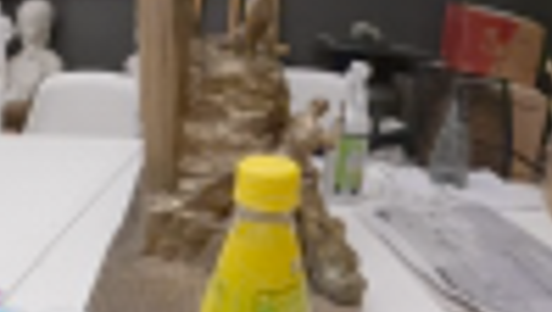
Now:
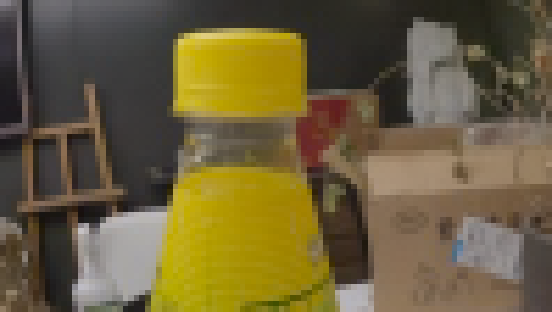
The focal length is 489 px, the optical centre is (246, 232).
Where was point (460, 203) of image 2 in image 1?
out of view
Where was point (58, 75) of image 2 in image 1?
out of view
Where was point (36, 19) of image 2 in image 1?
out of view
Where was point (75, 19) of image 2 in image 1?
out of view
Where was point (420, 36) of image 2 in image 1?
out of view
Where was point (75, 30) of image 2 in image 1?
out of view
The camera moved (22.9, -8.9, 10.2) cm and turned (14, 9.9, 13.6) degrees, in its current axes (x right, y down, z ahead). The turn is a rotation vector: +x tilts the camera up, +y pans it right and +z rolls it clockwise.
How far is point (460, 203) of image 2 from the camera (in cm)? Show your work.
Match in image 1: out of view, so can't triangulate
Depth ~ 71.9 cm
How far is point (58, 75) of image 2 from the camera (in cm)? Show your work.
Match in image 1: out of view, so can't triangulate
Depth ~ 218.0 cm
